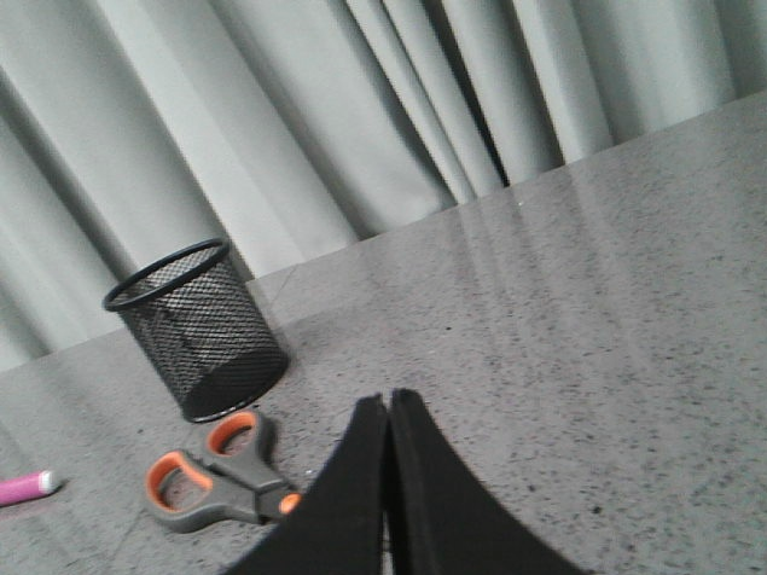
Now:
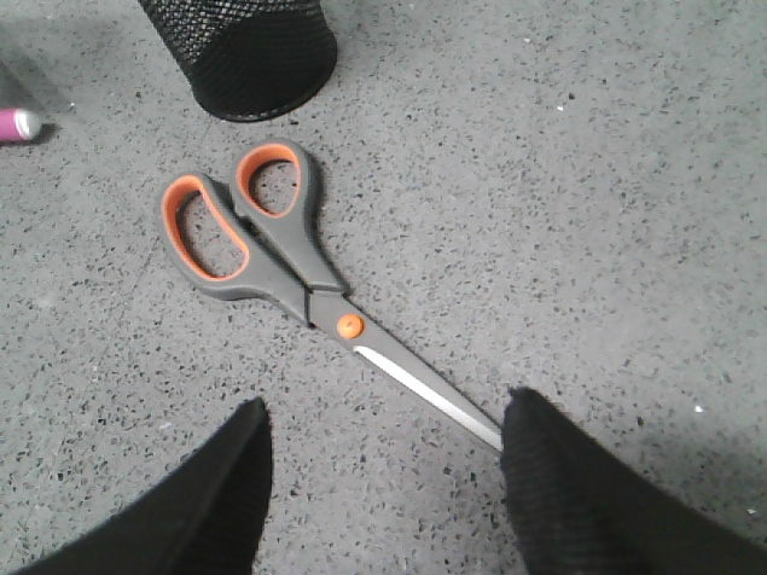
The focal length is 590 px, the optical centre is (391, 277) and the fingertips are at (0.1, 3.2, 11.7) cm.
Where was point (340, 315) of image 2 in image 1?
[281, 498]
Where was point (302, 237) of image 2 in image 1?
[254, 459]
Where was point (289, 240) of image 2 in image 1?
[243, 465]
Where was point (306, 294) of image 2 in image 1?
[256, 496]
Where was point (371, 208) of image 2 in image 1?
[312, 433]
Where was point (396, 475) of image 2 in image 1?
out of view
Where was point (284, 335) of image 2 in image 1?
[240, 538]
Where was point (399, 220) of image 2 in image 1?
[333, 432]
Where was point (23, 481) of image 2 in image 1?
out of view
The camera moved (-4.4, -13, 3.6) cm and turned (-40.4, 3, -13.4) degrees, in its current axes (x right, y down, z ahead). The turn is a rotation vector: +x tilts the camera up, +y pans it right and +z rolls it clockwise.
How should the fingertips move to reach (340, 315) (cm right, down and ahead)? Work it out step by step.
Same point in image 1: (281, 498)
Lens distortion: small
Without the rotation = (281, 498) rotated by (40.4, -3, 13.4) degrees = (248, 30)
Parallax in y = 30 - 315 = -285 px
Pixels from centre = 30 - 277 = -247 px
Depth = (focal length * move down - pixels from centre * move ahead) / parallax = (590 * (-13) - (-247) * 3.6) / (-285) = (-7670 - (-889.2)) / (-285) = -6780.8 / (-285) = 23.8 cm
Right of the camera = (x - centre x) * depth / focal length = (340 - 391) * 23.8 / 590 = -2.1 cm
Down from the camera = (y - centre y) * depth / focal length = (315 - 277) * 23.8 / 590 = 1.5 cm
Offset = (right, down, depth) - fingertips = (-2.1, 1.5, 23.8) - (0.1, 3.2, 11.7) = (-2.2, -1.7, 12.1) cm
Between the fingers? no
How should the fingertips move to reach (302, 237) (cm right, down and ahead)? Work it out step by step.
Same point in image 1: (254, 459)
Lens distortion: small
Without the rotation = (254, 459) rotated by (40.4, -3, 13.4) degrees = (222, -19)
Parallax in y = -19 - 237 = -256 px
Pixels from centre = -19 - 277 = -296 px
Depth = (focal length * move down - pixels from centre * move ahead) / parallax = (590 * (-13) - (-296) * 3.6) / (-256) = (-7670 - (-1065.6)) / (-256) = -6604.4 / (-256) = 25.8 cm
Right of the camera = (x - centre x) * depth / focal length = (302 - 391) * 25.8 / 590 = -3.9 cm
Down from the camera = (y - centre y) * depth / focal length = (237 - 277) * 25.8 / 590 = -1.7 cm
Offset = (right, down, depth) - fingertips = (-3.9, -1.7, 25.8) - (0.1, 3.2, 11.7) = (-4.0, -4.9, 14.1) cm
Between the fingers? no
